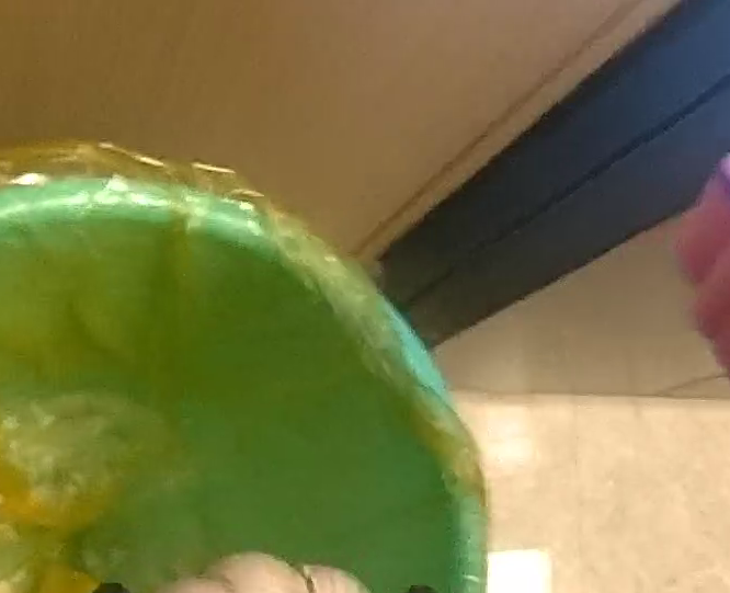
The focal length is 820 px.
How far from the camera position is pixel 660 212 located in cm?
49.1

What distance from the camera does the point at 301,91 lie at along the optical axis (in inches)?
16.87

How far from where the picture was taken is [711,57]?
0.44 meters

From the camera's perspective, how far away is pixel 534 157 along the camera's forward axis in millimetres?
578

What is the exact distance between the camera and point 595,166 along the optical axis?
53.0cm

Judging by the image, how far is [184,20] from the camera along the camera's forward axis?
352 mm

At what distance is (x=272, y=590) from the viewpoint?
0.418 feet

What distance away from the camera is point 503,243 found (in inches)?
24.62

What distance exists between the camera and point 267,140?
47.9 cm
